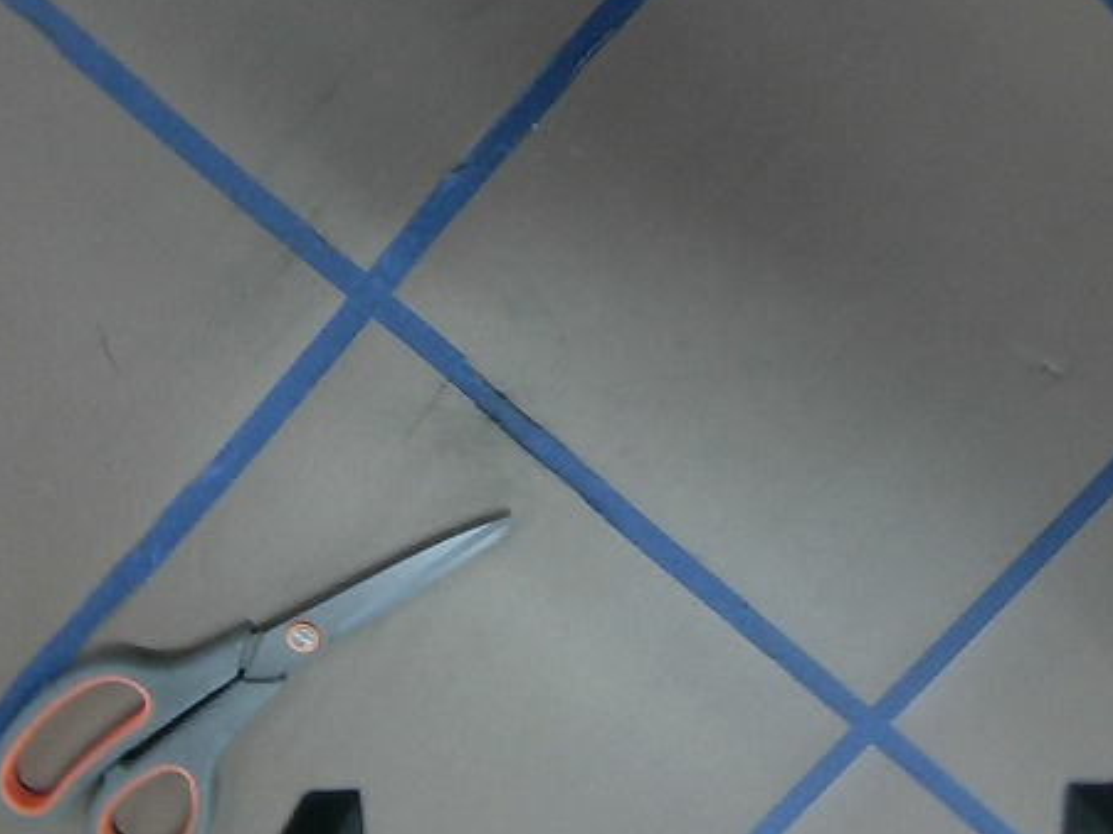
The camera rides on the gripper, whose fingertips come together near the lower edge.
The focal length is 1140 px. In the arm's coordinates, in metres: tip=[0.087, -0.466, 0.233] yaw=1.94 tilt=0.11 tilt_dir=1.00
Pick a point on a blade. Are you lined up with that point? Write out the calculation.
Blade: at (344, 610)
Going straight down, the gripper lands at: (606, 436)
Gap right in the picture ≈ -0.092 m
Gap up in the picture ≈ -0.059 m
Picture right, in the arm's axes = (cos(yaw), sin(yaw)) = (cos(1.94), sin(1.94)) = (-0.361, 0.933)
Picture up, in the arm's axes = (-sin(yaw), cos(yaw)) = (-0.933, -0.361)
Move = gap right · picture right + gap up · picture up = -0.092 · (-0.361, 0.933) + (-0.059) · (-0.933, -0.361) = (0.088, -0.065) m
New position = tip + move = (0.087, -0.466) + (0.088, -0.065) = (0.175, -0.531) m
Length of the move = √(0.088² + (-0.065)²) = 0.109 m
Lined up (within 0.02 m)? 0.109 ≥ 0.02, so no
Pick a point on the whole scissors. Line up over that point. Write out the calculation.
Whole scissors: at (173, 709)
Going straight down, the gripper lands at: (606, 436)
Gap right in the picture ≈ -0.150 m
Gap up in the picture ≈ -0.089 m
Picture right, in the arm's axes = (cos(yaw), sin(yaw)) = (cos(1.94), sin(1.94)) = (-0.361, 0.933)
Picture up, in the arm's axes = (-sin(yaw), cos(yaw)) = (-0.933, -0.361)
Move = gap right · picture right + gap up · picture up = -0.150 · (-0.361, 0.933) + (-0.089) · (-0.933, -0.361) = (0.137, -0.108) m
New position = tip + move = (0.087, -0.466) + (0.137, -0.108) = (0.224, -0.574) m
Length of the move = √(0.137² + (-0.108)²) = 0.174 m
Lined up before the move (within 0.02 m)? 0.174 ≥ 0.02, so no
